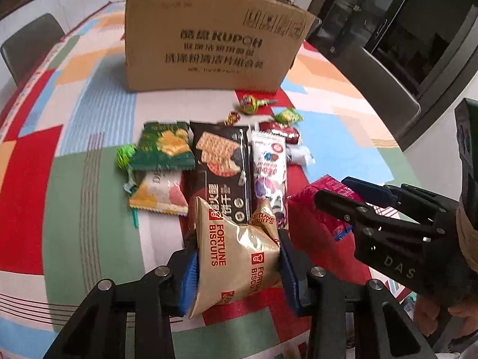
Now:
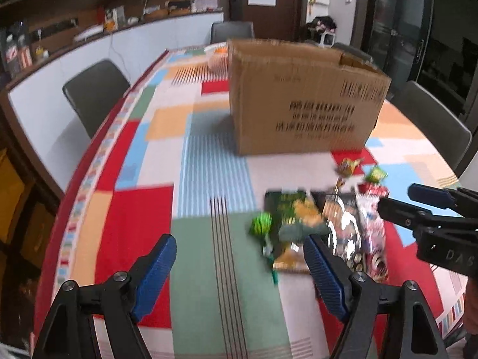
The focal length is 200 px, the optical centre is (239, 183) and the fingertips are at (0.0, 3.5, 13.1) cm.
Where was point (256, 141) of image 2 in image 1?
[144, 74]
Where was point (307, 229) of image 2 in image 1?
[165, 157]
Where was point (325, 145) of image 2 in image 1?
[228, 82]
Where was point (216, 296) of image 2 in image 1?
[78, 238]
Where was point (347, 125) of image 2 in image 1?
[254, 60]
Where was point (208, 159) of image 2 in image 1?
[101, 98]
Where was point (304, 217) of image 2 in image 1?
[166, 145]
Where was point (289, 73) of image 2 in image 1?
out of view
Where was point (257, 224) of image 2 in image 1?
[119, 155]
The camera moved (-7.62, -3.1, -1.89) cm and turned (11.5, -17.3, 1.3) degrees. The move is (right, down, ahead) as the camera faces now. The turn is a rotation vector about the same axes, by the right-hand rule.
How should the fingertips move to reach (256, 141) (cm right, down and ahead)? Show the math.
Match in image 1: (144, 74)
Lens distortion: too large to triangulate
Estimated depth: about 28.0 cm
Right of the camera = (x - centre x) * depth / focal length = (256 - 239) * 28.0 / 200 = 2.4 cm
Down from the camera = (y - centre y) * depth / focal length = (141 - 183) * 28.0 / 200 = -5.9 cm
From the fingertips = (right, down, depth) - fingertips = (2.4, -5.9, 28.0) - (0.0, 3.5, 13.1) = (2.4, -9.4, 14.9) cm
Between the fingers? no
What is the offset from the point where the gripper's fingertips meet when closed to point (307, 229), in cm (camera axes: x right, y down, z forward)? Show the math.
Match in image 1: (165, 157)
Lens distortion: too large to triangulate
Estimated depth: about 18.0 cm
Right of the camera: about 6.5 cm
Down from the camera: about 4.4 cm
From the fingertips = (right, down, depth) - fingertips = (6.5, 4.4, 18.0) - (0.0, 3.5, 13.1) = (6.5, 0.9, 4.9) cm
Between the fingers? no
